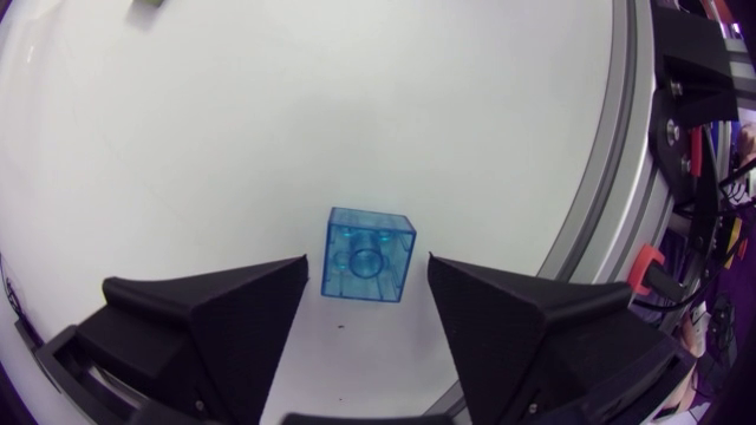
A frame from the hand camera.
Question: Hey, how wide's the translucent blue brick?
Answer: 1.3 inches

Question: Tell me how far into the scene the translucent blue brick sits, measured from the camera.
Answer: 4.1 inches

